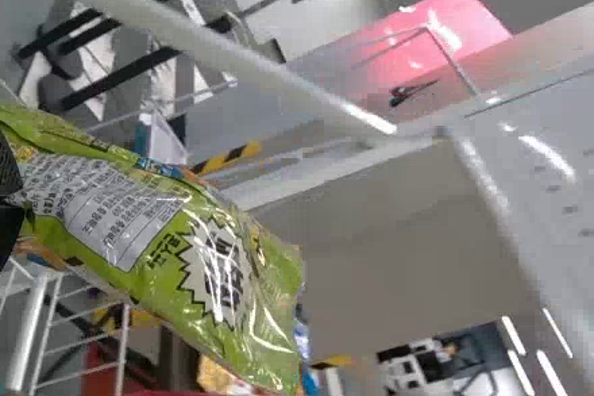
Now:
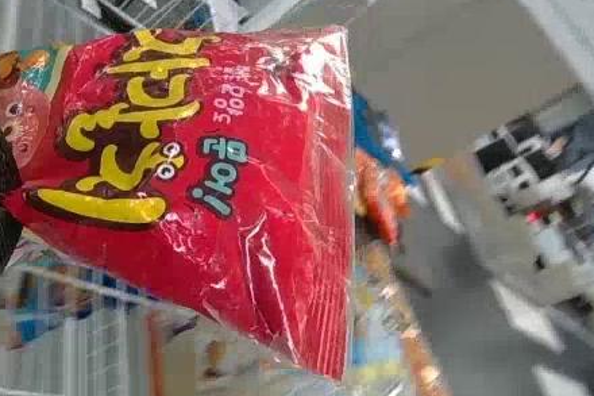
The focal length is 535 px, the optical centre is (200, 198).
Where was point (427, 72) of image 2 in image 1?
[352, 270]
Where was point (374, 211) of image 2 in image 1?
out of view
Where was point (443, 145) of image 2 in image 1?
[351, 345]
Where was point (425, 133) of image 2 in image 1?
[337, 329]
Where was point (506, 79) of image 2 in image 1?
[426, 298]
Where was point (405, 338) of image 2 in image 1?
out of view
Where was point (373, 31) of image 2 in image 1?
[308, 215]
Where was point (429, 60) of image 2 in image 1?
[357, 259]
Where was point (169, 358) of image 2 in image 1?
out of view
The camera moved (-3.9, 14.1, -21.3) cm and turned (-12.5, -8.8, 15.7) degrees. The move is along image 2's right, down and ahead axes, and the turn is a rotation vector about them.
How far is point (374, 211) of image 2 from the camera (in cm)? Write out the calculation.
Same point in image 1: out of view, so can't triangulate
Depth by eye ≈ 141.3 cm
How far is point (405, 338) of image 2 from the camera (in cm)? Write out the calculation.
Same point in image 1: out of view, so can't triangulate
Depth by eye ≈ 35.8 cm
